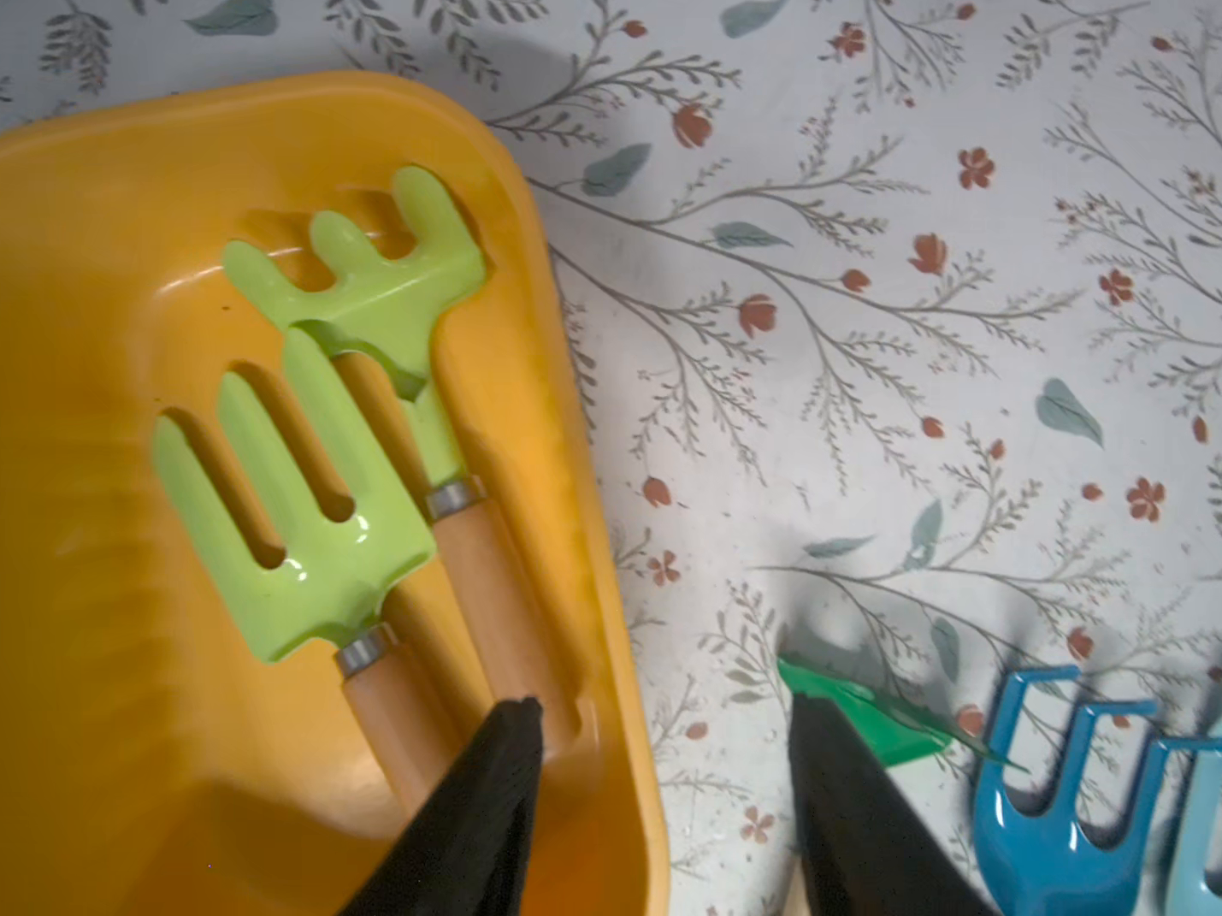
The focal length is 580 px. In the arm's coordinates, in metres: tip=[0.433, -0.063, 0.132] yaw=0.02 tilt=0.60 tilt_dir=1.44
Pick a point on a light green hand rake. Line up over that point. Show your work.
Light green hand rake: pixel (378, 269)
Going straight down, the gripper lands at: (634, 639)
Gap right in the picture ≈ -0.083 m
Gap up in the picture ≈ 0.104 m
Picture right, in the arm's axes = (cos(yaw), sin(yaw)) = (cos(0.02), sin(0.02)) = (1.000, 0.020)
Picture up, in the arm's axes = (-sin(yaw), cos(yaw)) = (-0.020, 1.000)
Move = gap right × picture right + gap up × picture up = -0.083 × (1.000, 0.020) + 0.104 × (-0.020, 1.000) = (-0.085, 0.102) m
Target = tip + move = (0.433, -0.063) + (-0.085, 0.102) = (0.348, 0.039) m
Distance to move = √((-0.085)² + 0.102²) = 0.133 m
Lined up to begin with (within 0.02 m)? 0.133 ≥ 0.02, so no
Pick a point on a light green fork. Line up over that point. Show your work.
Light green fork: pixel (280, 504)
Going straight down, the gripper lands at: (634, 639)
Gap right in the picture ≈ -0.116 m
Gap up in the picture ≈ 0.030 m
Picture right, in the arm's axes = (cos(yaw), sin(yaw)) = (cos(0.02), sin(0.02)) = (1.000, 0.020)
Picture up, in the arm's axes = (-sin(yaw), cos(yaw)) = (-0.020, 1.000)
Move = gap right × picture right + gap up × picture up = -0.116 × (1.000, 0.020) + 0.030 × (-0.020, 1.000) = (-0.117, 0.028) m
Target = tip + move = (0.433, -0.063) + (-0.117, 0.028) = (0.316, -0.035) m
Distance to move = √((-0.117)² + 0.028²) = 0.120 m
Lined up to begin with (within 0.02 m)? 0.120 ≥ 0.02, so no
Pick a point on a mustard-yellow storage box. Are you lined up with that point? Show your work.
Mustard-yellow storage box: pixel (14, 422)
Going straight down, the gripper lands at: (634, 639)
Gap right in the picture ≈ -0.170 m
Gap up in the picture ≈ 0.053 m
Picture right, in the arm's axes = (cos(yaw), sin(yaw)) = (cos(0.02), sin(0.02)) = (1.000, 0.020)
Picture up, in the arm's axes = (-sin(yaw), cos(yaw)) = (-0.020, 1.000)
Move = gap right × picture right + gap up × picture up = -0.170 × (1.000, 0.020) + 0.053 × (-0.020, 1.000) = (-0.171, 0.050) m
Target = tip + move = (0.433, -0.063) + (-0.171, 0.050) = (0.262, -0.013) m
Distance to move = √((-0.171)² + 0.050²) = 0.178 m
Lined up (within 0.02 m)? 0.178 ≥ 0.02, so no
